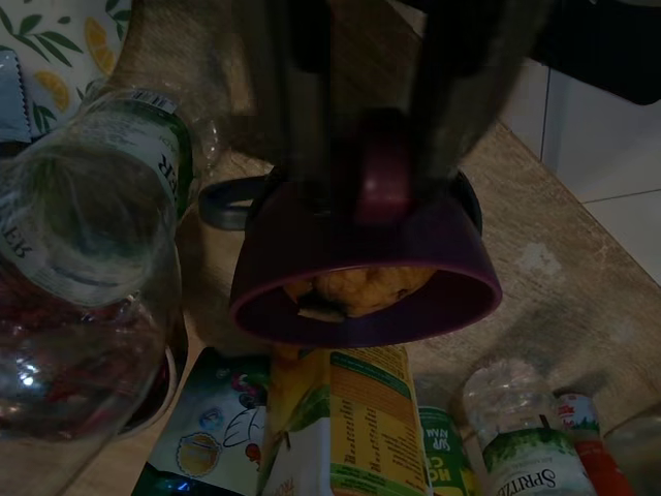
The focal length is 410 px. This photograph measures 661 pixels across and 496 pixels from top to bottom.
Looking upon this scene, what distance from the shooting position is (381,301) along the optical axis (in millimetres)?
186

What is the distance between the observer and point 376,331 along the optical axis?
0.621 feet

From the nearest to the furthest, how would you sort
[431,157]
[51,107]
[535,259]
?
[431,157], [51,107], [535,259]

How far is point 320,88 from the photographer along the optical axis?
6.7 centimetres

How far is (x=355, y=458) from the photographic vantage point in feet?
0.666

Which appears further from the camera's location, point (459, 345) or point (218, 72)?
point (459, 345)

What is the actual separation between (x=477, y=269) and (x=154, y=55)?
17.1cm

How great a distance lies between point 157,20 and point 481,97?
0.167 m

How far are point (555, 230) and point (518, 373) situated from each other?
124 millimetres

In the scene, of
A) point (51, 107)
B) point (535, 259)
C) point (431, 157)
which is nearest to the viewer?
point (431, 157)

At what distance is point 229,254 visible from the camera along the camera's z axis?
267 mm

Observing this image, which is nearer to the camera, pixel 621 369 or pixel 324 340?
pixel 324 340

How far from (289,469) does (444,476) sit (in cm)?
15.5

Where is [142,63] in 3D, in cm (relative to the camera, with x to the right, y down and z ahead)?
(-8.9, -8.8, 18.7)

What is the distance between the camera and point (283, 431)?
9.22 inches

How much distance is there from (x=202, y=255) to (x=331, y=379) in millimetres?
114

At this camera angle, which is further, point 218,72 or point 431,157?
point 218,72

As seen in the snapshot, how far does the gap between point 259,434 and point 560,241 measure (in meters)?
0.230

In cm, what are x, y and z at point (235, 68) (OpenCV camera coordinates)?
(-4.6, -8.7, 19.1)

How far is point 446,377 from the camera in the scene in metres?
0.339

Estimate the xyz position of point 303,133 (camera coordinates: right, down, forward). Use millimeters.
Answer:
(-6, -22, 75)

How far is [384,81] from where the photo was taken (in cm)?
19.1

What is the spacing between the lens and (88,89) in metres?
0.184
